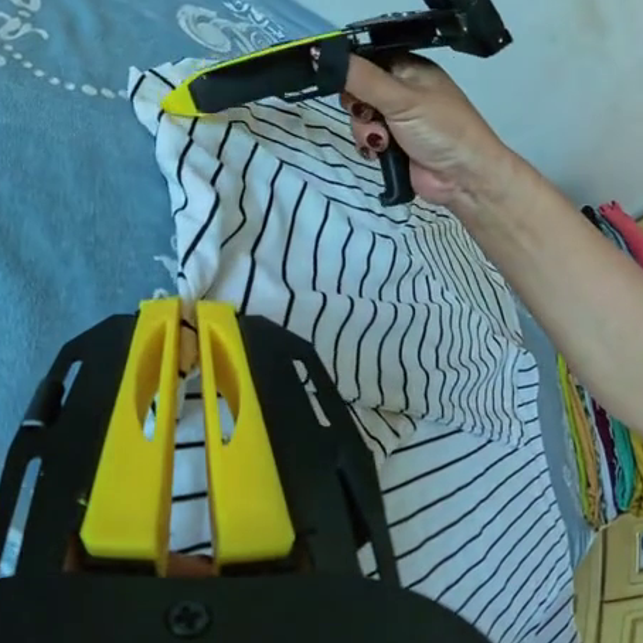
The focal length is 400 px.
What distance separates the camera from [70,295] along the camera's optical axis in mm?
206

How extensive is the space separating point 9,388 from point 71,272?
86 mm

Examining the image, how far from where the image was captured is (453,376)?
1.596ft

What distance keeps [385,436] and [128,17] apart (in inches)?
21.40

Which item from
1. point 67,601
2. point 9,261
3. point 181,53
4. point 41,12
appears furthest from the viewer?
point 181,53

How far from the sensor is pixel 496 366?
60.2 cm

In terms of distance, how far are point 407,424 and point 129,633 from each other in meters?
0.36

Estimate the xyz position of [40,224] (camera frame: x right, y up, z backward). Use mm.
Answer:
(-177, 65, -205)

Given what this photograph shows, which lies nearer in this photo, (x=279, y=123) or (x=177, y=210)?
(x=177, y=210)

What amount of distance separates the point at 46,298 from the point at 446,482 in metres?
0.42

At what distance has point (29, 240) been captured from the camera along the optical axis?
196 mm

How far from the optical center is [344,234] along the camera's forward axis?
0.43m

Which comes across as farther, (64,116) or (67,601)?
(64,116)

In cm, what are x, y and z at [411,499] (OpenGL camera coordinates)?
(9.4, -16.7, -36.6)

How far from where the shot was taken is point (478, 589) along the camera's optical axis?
39.8cm

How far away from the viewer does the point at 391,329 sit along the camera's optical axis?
424 millimetres

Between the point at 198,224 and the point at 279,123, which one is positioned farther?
the point at 279,123

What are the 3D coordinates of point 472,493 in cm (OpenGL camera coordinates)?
(19.2, -20.0, -45.2)

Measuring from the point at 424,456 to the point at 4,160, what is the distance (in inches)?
17.98

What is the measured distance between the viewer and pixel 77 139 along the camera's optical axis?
248mm

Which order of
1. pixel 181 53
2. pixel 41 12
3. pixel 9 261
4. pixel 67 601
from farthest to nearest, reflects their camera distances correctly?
pixel 181 53 > pixel 41 12 > pixel 9 261 > pixel 67 601

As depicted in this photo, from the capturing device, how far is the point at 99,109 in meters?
0.28

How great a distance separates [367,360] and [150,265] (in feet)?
0.70
